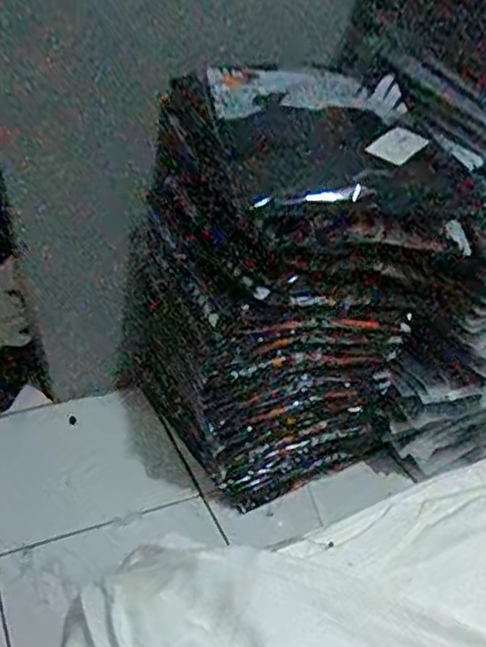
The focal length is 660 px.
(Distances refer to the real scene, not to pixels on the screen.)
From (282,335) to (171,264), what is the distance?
230mm

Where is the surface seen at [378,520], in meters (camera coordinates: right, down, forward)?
(0.095, 0.139, 0.445)

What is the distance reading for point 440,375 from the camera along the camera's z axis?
86.2cm

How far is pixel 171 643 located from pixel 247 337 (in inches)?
18.05

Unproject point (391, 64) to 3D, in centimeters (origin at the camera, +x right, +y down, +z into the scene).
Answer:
(18.7, -31.1, 94.2)

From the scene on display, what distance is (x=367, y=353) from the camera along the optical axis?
84.5 centimetres

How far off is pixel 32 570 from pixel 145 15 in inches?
25.48

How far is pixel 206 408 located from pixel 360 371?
8.00 inches

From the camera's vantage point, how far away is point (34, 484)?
0.948m

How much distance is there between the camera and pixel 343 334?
2.685ft

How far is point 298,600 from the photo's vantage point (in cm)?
36.6

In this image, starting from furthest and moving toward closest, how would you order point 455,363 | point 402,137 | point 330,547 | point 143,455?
1. point 143,455
2. point 455,363
3. point 402,137
4. point 330,547

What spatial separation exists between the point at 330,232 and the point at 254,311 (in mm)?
115

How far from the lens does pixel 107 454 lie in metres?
0.986

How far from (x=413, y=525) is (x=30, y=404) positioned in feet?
2.630

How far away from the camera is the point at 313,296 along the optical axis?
0.769m

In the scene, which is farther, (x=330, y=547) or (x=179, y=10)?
(x=179, y=10)

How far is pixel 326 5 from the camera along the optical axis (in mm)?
919

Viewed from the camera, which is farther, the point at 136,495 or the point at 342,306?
the point at 136,495

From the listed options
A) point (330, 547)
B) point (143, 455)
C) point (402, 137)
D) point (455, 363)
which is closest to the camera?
point (330, 547)

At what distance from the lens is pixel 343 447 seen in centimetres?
92.4

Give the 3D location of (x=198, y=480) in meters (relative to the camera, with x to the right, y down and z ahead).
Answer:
(-0.062, 0.221, 0.894)
